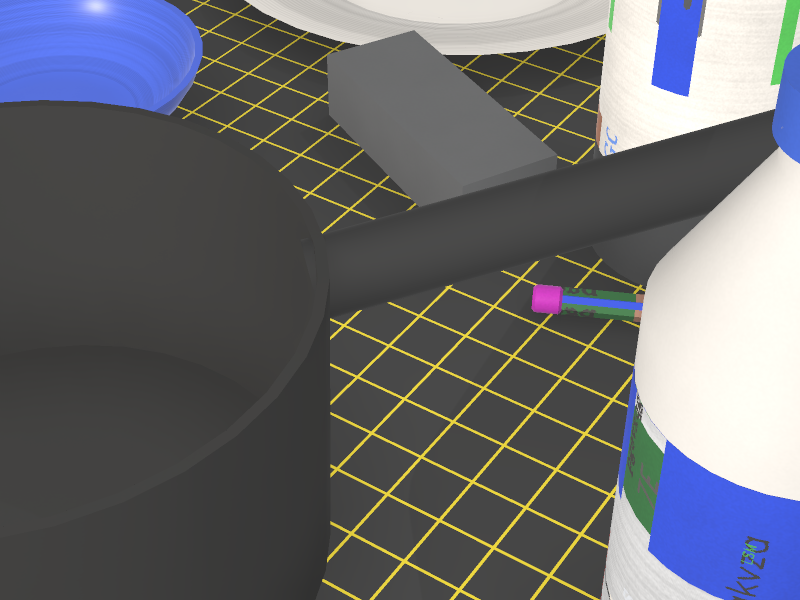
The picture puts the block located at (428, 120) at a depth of 53.8 cm.
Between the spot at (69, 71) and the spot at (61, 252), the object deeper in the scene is the spot at (69, 71).
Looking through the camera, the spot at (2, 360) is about 47.2 cm away.
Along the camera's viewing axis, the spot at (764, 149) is 37.2 cm out.
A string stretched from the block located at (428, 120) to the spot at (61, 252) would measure 15.3 cm.
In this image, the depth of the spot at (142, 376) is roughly 46.6 cm.
